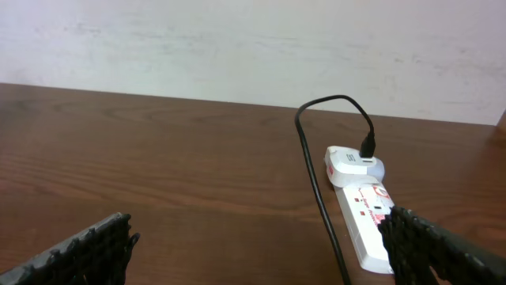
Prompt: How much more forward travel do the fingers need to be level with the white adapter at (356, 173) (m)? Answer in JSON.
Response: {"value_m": 0.212}

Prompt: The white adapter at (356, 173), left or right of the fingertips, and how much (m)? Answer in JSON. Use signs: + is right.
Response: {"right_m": 0.134}

